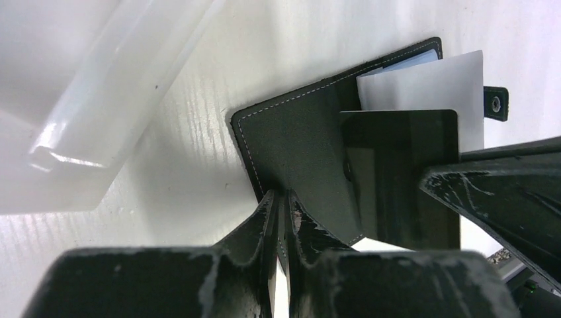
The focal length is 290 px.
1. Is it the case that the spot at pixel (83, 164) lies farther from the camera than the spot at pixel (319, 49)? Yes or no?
No.
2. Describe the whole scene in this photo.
A black stitched holder lies on a pale surface, with a dark card and a whitish sheet at its right side. Dark gripper parts reach in from the bottom and right edges. A translucent, whitish plastic-looking object sits at the left.
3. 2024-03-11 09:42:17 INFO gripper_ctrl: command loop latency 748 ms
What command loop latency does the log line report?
748 ms
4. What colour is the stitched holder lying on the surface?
Black
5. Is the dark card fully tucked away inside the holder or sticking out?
Sticking out
